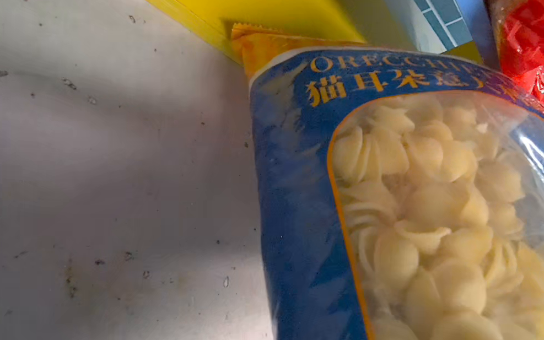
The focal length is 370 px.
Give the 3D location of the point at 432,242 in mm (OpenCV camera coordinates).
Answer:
(48, 21, 102)

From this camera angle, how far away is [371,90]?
0.140 metres

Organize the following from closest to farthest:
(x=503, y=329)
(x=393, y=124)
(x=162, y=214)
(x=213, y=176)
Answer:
(x=503, y=329), (x=393, y=124), (x=162, y=214), (x=213, y=176)

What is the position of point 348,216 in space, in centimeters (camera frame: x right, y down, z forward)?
(2.4, 1.4, 11.1)

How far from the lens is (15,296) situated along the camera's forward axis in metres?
0.148

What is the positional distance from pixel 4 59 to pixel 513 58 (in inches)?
9.03

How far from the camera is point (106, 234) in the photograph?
6.82 inches

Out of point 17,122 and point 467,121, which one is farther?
point 17,122

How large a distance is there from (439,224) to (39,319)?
14.1cm

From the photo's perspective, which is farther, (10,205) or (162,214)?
(162,214)

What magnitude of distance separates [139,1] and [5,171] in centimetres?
9.9

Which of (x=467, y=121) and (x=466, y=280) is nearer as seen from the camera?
(x=466, y=280)

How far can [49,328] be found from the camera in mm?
152

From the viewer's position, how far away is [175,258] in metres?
0.192

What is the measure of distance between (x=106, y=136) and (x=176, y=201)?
0.040m

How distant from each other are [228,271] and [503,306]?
148 mm

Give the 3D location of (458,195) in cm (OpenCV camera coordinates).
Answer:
(6.1, 0.8, 11.2)

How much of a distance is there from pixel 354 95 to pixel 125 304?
0.407 ft

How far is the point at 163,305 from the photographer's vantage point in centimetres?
18.2

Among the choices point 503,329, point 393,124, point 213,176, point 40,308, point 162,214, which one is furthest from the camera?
point 213,176

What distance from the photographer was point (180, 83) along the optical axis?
8.51 inches

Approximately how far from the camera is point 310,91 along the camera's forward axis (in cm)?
14.5

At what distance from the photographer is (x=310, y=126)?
0.442 ft
